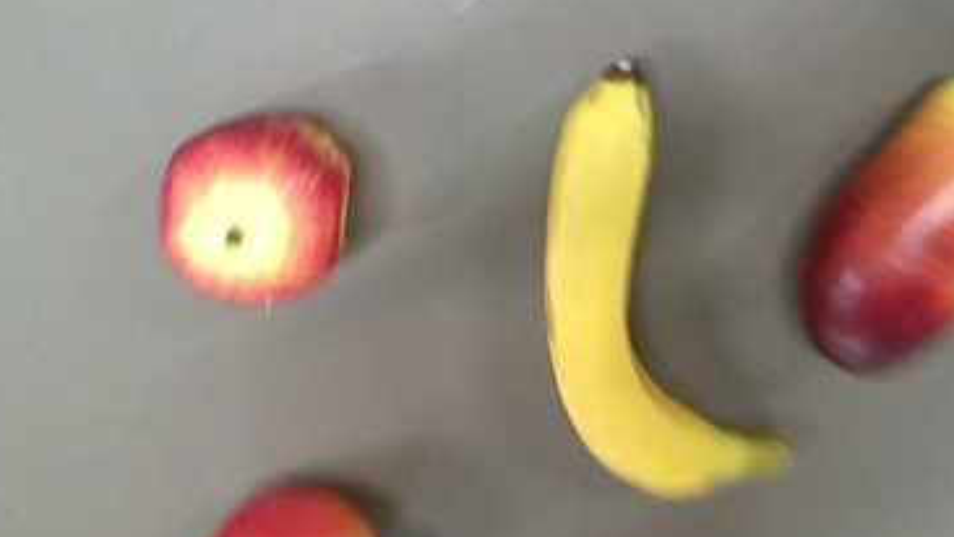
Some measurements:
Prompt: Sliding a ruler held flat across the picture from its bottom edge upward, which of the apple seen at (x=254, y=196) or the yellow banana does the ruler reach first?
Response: The yellow banana.

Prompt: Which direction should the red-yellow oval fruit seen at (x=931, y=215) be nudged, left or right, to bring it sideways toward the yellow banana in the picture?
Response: Left.

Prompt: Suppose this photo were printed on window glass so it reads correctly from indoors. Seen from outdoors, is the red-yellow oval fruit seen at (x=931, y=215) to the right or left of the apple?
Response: Left.

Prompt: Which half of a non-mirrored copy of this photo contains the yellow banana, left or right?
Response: Right.

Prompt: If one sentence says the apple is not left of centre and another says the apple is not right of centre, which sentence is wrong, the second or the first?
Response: The first.

